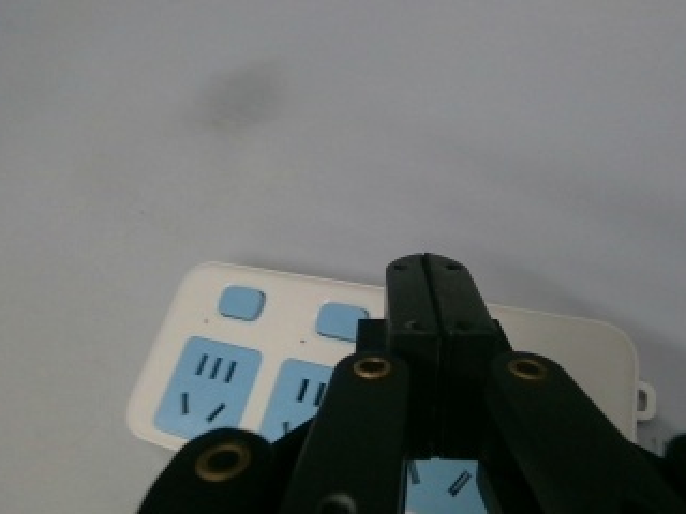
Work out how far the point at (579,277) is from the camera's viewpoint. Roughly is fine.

I'd say 0.17 metres.

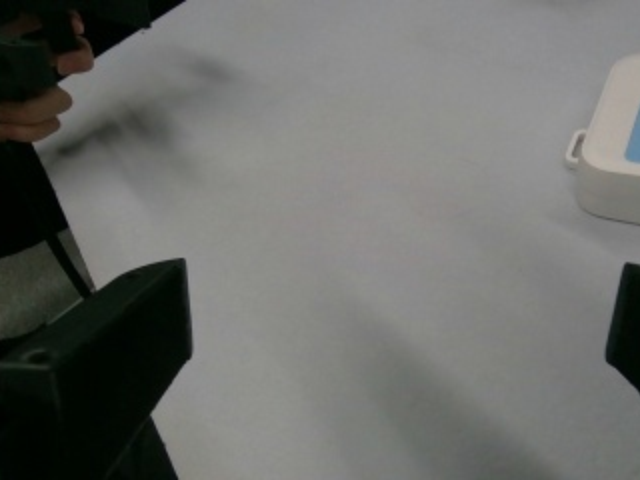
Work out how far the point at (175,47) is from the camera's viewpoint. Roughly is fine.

I'd say 0.45 metres.

